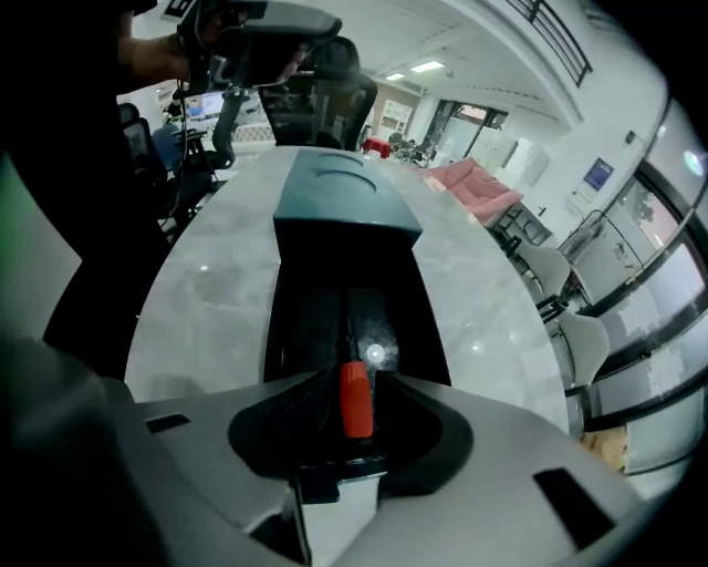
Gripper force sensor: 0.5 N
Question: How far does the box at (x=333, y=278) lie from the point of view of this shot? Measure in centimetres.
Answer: 19.5

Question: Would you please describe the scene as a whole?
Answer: This is a wide-angle view of a bright indoor space that looks like an office, with a pale, marbled table in the middle. A gripper in the foreground is at an open dark box on the table, with a red-handled object between its jaws. Around the table are chairs, a pink sofa, large windows or glass doors, and a person dressed in dark clothes on the left.

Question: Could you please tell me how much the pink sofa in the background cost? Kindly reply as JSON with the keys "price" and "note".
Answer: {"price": null, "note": "The price can't be told from the photo."}

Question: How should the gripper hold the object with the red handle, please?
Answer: Gently but firmly, by its handle.

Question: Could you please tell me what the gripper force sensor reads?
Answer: It reads 0.5 N.

